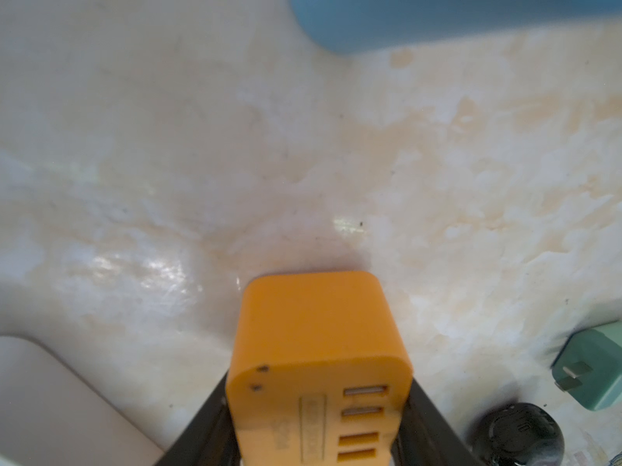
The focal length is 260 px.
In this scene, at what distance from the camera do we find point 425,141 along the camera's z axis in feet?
0.263

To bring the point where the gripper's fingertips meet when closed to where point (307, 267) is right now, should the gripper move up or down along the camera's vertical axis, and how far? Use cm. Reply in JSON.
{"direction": "up", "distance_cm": 3.7}

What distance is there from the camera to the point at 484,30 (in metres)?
0.069

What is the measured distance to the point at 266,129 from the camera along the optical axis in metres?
0.069

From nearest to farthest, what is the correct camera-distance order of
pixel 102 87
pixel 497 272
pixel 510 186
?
1. pixel 102 87
2. pixel 510 186
3. pixel 497 272

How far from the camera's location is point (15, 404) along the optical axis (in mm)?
74

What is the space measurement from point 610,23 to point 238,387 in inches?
5.71

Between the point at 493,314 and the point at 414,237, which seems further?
the point at 493,314

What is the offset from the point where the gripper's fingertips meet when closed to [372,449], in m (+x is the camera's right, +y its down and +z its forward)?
(0.016, 0.017, -0.011)

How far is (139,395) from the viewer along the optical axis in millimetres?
102

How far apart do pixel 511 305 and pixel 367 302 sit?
10.3 cm

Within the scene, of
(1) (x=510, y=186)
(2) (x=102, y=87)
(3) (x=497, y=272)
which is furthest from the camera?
(3) (x=497, y=272)

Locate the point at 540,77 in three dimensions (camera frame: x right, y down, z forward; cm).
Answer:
(7.3, -4.6, 7.9)

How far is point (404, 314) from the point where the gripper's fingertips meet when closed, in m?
0.045

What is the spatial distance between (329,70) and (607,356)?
0.216 meters

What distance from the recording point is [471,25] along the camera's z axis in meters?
0.067

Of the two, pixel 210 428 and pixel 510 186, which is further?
pixel 510 186

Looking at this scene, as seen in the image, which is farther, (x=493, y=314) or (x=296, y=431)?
(x=493, y=314)

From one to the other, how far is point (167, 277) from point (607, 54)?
15.5cm

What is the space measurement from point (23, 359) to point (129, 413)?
43 millimetres

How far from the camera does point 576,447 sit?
290mm

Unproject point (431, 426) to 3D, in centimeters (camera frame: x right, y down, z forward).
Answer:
(3.0, 4.5, 6.5)

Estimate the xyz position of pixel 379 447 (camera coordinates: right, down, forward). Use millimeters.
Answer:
(21, 62, 81)

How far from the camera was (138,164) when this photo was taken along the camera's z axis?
6.6 centimetres

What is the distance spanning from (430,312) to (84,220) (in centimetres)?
13.0

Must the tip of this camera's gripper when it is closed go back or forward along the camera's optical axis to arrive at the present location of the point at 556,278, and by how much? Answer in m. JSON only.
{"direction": "forward", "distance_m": 0.034}

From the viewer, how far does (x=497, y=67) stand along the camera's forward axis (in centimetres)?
7.5
